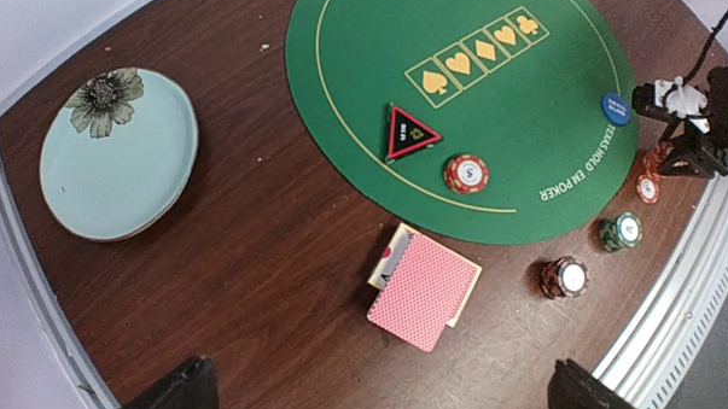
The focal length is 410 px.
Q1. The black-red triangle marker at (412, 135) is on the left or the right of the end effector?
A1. right

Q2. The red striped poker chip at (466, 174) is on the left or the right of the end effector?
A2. right

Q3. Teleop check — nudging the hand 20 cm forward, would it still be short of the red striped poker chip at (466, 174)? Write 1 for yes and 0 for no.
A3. 1

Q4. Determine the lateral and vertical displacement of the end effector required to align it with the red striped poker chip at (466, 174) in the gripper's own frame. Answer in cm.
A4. right 8.8 cm / down 7.8 cm

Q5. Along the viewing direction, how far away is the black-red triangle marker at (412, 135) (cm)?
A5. ~41.9 cm

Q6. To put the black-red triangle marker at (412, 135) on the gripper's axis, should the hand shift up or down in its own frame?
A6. down

